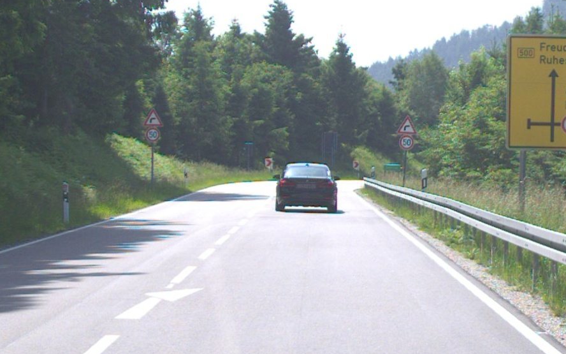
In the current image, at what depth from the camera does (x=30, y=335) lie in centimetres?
1851

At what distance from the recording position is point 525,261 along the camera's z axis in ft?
98.0

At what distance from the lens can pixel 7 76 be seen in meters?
51.2

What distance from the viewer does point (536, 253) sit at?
27908mm

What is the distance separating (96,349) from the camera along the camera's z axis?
17060 mm

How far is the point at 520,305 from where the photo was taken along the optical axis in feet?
73.6
